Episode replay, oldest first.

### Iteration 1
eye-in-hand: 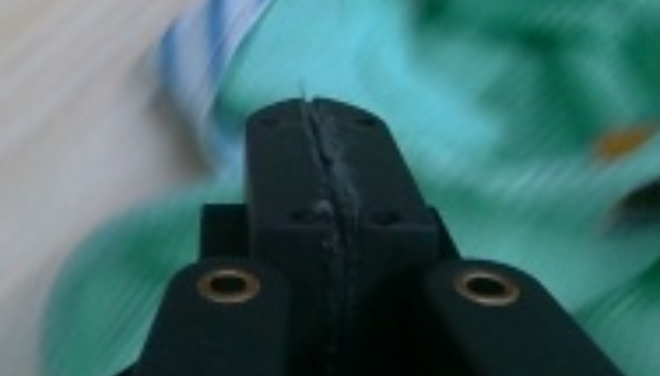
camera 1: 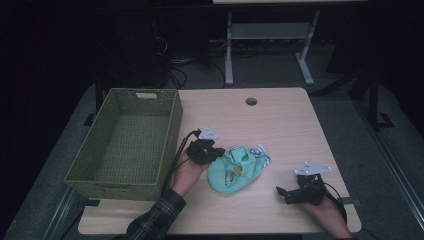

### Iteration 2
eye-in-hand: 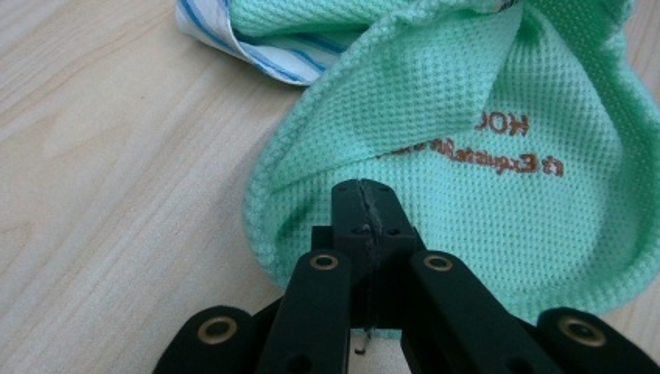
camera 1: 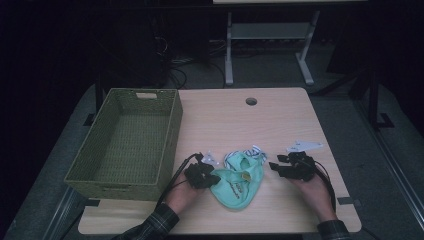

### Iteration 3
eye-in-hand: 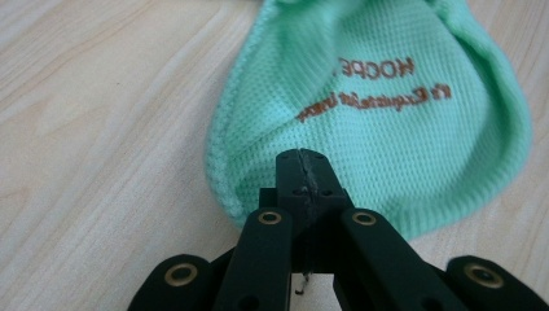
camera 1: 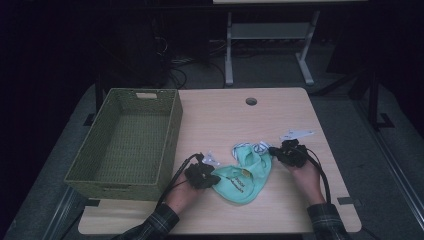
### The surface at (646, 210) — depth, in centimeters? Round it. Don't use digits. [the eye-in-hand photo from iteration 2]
Twelve centimetres

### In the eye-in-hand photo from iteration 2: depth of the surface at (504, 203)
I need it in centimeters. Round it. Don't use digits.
Ten centimetres

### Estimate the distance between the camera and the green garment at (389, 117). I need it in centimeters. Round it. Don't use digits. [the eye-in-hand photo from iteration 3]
Eleven centimetres

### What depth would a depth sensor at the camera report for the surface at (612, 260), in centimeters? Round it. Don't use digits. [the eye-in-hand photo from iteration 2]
Twelve centimetres

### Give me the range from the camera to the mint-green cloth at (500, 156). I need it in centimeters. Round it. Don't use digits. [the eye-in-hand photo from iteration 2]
Eleven centimetres

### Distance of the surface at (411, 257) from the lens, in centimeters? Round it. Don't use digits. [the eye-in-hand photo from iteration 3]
Six centimetres

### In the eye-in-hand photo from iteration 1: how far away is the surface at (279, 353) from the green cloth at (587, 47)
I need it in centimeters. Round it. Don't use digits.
Sixteen centimetres

